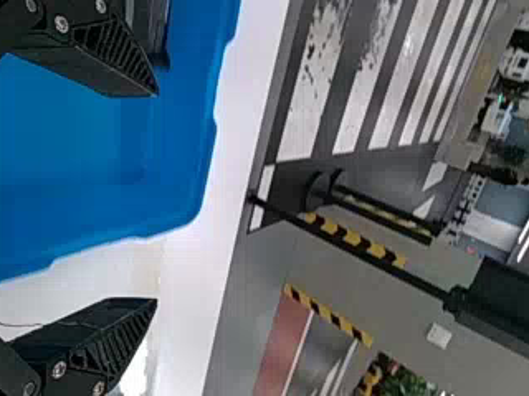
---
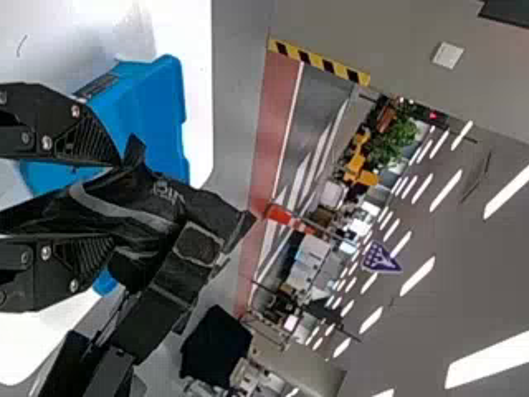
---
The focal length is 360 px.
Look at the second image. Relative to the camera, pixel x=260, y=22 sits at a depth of 2.49 m.
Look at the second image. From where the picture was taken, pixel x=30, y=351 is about 0.56 m away.
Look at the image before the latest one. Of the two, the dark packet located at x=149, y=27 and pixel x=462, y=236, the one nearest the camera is the dark packet located at x=149, y=27.
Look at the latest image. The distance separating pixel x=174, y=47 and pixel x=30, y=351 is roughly 0.55 m.
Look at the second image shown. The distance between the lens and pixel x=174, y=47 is 0.54 m.
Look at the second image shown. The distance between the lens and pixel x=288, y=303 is 8.79 m.
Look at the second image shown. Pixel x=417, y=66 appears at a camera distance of 2.29 m.
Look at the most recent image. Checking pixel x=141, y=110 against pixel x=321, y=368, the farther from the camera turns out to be pixel x=321, y=368.
